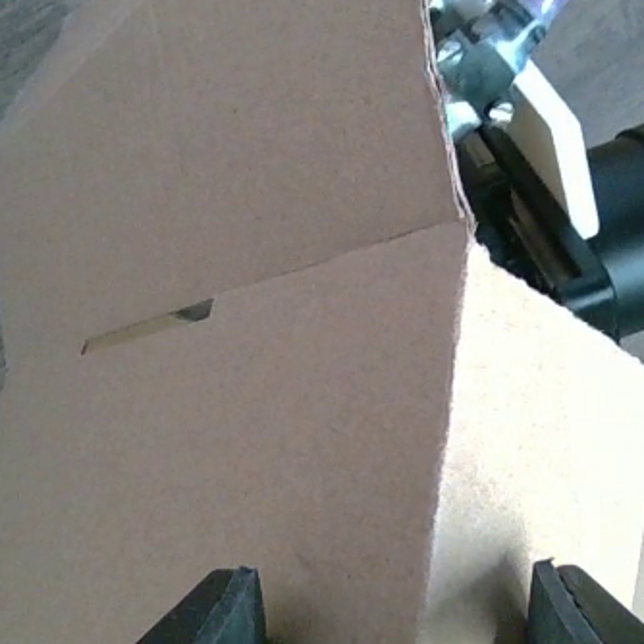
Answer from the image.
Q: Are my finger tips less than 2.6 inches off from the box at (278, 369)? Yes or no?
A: Yes
